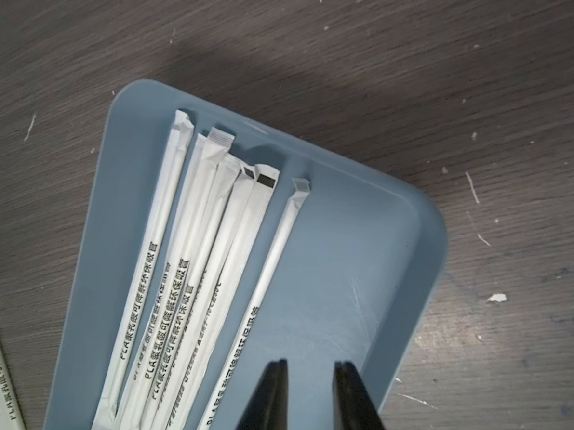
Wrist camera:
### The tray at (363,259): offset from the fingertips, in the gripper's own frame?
0.023 metres right, 0.026 metres down, 0.086 metres forward

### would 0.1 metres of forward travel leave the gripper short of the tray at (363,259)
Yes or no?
no

